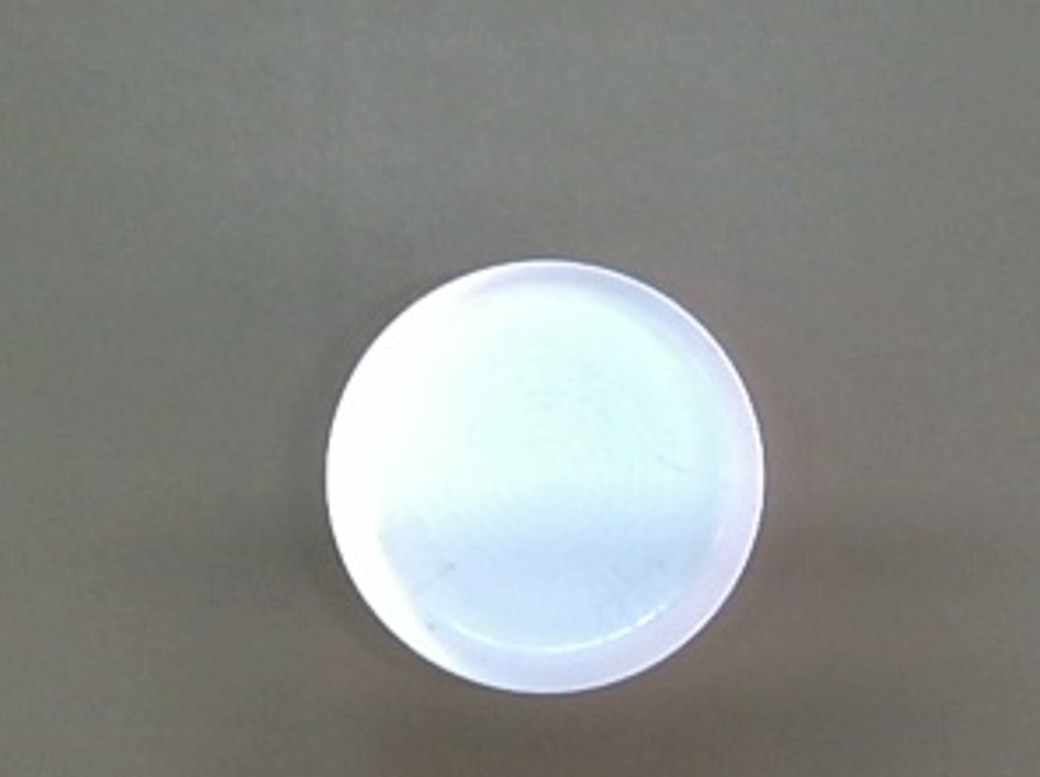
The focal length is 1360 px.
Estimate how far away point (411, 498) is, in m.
0.58
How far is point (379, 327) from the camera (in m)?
0.58
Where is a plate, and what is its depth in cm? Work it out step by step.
Pixel: (548, 439)
Endpoints: (327, 476), (761, 476)
Apparent span = 761 - 327 = 434 px
Real span ≈ 18.4 cm
Distance from the camera = focal length · real span / apparent span = 1360 · 18.4 / 434 = 57.7 cm
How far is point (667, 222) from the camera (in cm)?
57.4
